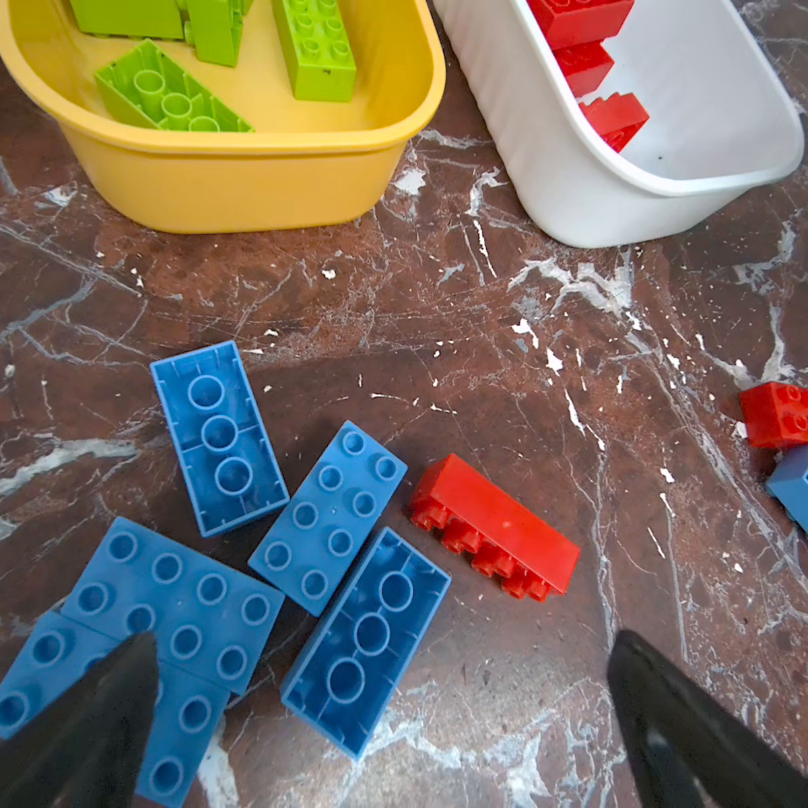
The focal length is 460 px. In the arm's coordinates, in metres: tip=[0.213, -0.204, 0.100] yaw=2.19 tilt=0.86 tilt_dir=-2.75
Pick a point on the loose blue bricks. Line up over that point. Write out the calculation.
Loose blue bricks: at (220, 436)
Going straight down, the gripper lands at: (325, 633)
Error right in the image: about -0.042 m
Error up in the image: about 0.065 m
Image right, in the arm's axes = (cos(yaw), sin(yaw)) = (cos(2.19), sin(2.19)) = (-0.580, 0.814)
Image up, in the arm's axes = (-sin(yaw), cos(yaw)) = (-0.814, -0.580)
Move = error right * image right + error up * image up = -0.042 * (-0.580, 0.814) + 0.065 * (-0.814, -0.580) = (-0.029, -0.072) m
Goal = tip + move = (0.213, -0.204) + (-0.029, -0.072) = (0.184, -0.276) m
Distance to move = sqrt((-0.029)^2 + (-0.072)^2) = 0.078 m
Lined up already (within 0.02 m)? 0.078 >= 0.02, so no
